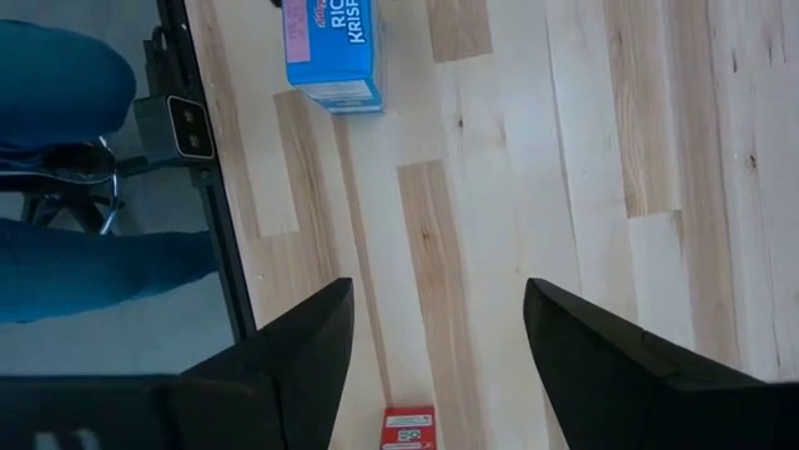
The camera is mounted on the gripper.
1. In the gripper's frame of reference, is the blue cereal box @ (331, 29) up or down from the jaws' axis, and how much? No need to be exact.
About 3 inches up.
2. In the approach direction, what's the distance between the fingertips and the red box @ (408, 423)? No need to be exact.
6 inches from the fingertips.
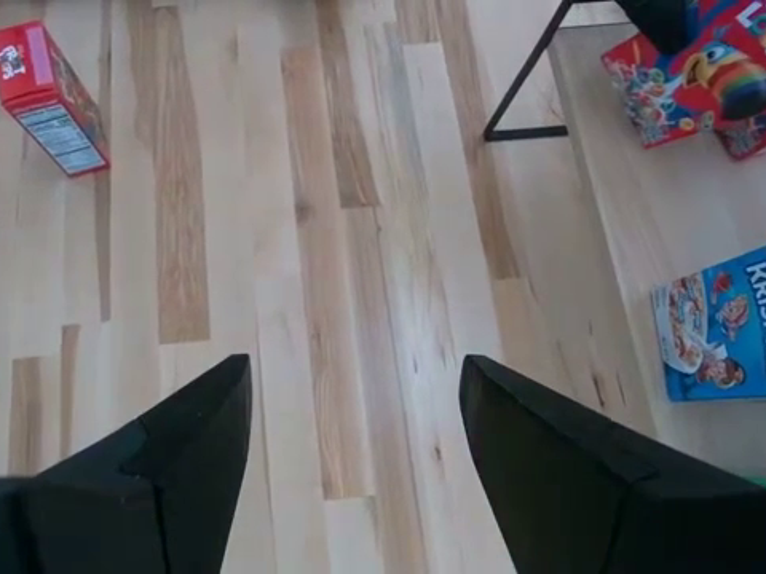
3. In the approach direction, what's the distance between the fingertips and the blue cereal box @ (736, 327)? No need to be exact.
6 inches from the fingertips.
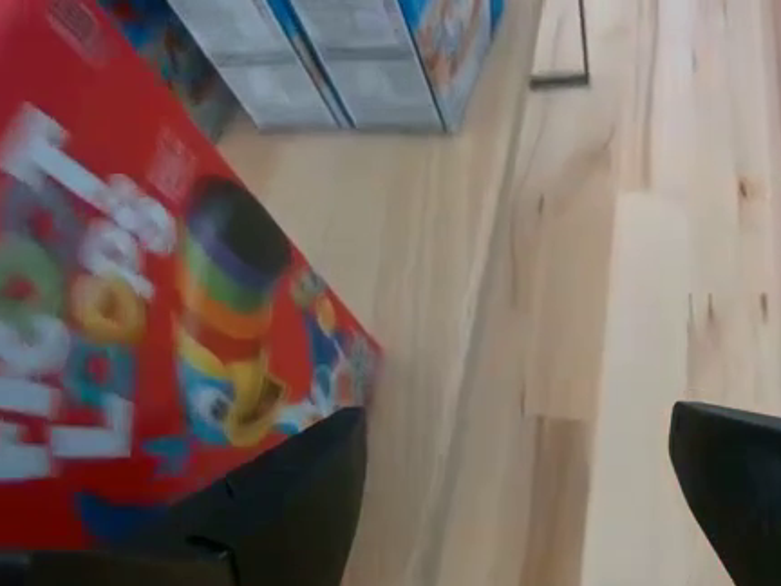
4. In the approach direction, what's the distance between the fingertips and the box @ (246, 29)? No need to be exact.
5 inches from the fingertips.
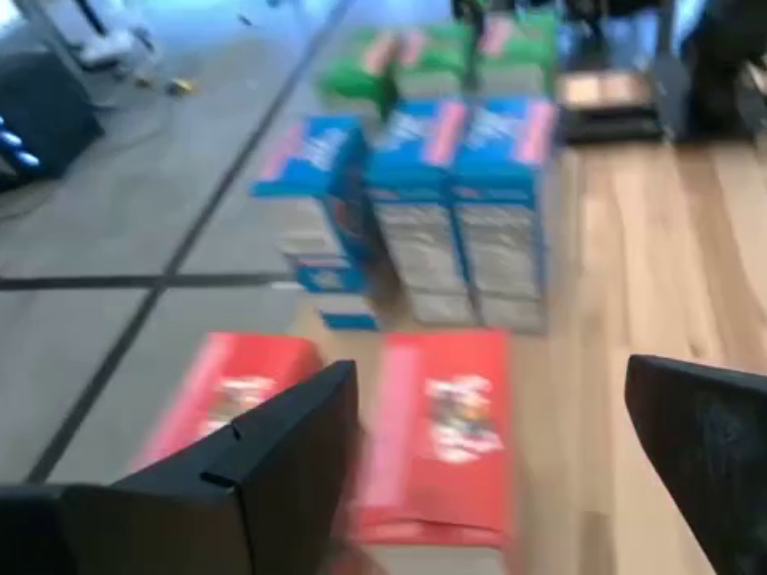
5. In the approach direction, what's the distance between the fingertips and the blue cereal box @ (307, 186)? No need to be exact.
7 inches from the fingertips.
